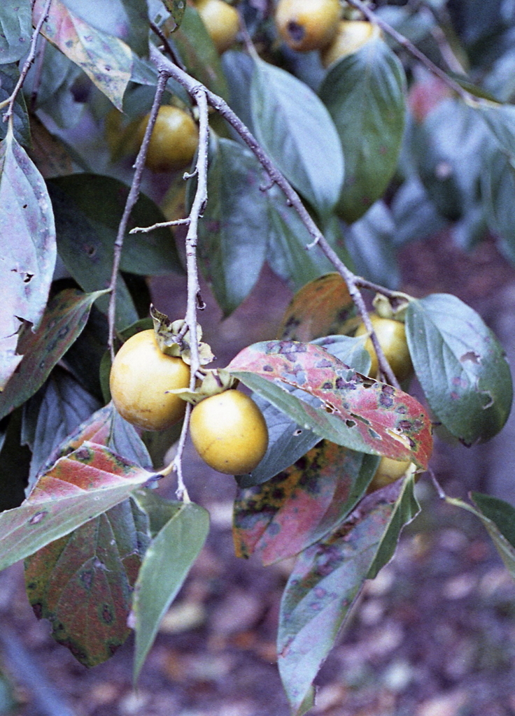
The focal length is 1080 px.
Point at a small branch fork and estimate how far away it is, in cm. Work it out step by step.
Pixel: (285, 189)
Edges: (156, 49), (397, 384)
Size in the image = √((397 − 156)² + (384 − 49)²) = 413 px
Real size ≈ 20.1 cm
Distance = focal length × real size ÷ size in the image = 1080 × 20.1 ÷ 413 = 52.6 cm
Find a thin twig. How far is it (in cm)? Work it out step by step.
Pixel: (191, 266)
Edges: (184, 498), (199, 87)
Size in the image = √((199 − 184)² + (498 − 87)²) = 411 px
Real size ≈ 17.4 cm
Distance = focal length × real size ÷ size in the image = 1080 × 17.4 ÷ 411 = 45.7 cm
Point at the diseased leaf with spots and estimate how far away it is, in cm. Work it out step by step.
Pixel: (339, 398)
Edges: (240, 352), (432, 445)
Size in the image = √((432 − 240)² + (445 − 352)²) = 213 px
Real size ≈ 9.0 cm
Distance = focal length × real size ÷ size in the image = 1080 × 9.0 ÷ 213 = 45.6 cm
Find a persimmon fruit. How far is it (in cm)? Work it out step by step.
Pixel: (147, 383)
Edges: (135, 333), (159, 429)
Size in the image = √((159 − 135)² + (429 − 333)²) = 99 px
Real size ≈ 4.2 cm
Distance = focal length × real size ÷ size in the image = 1080 × 4.2 ÷ 99 = 45.8 cm
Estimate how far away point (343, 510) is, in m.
0.525
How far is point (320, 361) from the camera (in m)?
0.464
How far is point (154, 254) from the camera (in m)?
0.601
